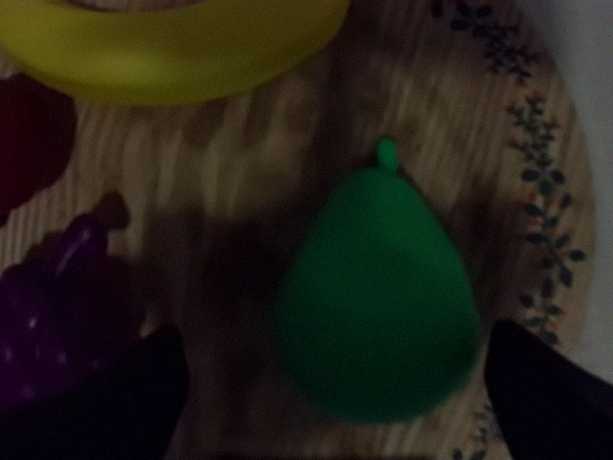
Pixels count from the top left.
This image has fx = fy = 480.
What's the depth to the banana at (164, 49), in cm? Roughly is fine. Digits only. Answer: 13
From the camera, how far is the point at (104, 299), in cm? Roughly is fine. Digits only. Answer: 16
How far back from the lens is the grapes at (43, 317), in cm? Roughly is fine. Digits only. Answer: 13
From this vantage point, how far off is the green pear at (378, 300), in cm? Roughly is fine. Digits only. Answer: 13
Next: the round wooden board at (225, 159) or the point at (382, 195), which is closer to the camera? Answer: point at (382, 195)
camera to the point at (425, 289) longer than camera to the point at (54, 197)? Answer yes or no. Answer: no
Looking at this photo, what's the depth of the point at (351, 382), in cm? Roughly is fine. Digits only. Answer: 13
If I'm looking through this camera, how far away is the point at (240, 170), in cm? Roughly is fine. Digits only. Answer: 17
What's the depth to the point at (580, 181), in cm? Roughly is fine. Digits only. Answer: 16
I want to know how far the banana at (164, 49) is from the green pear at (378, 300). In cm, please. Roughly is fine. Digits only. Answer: 10
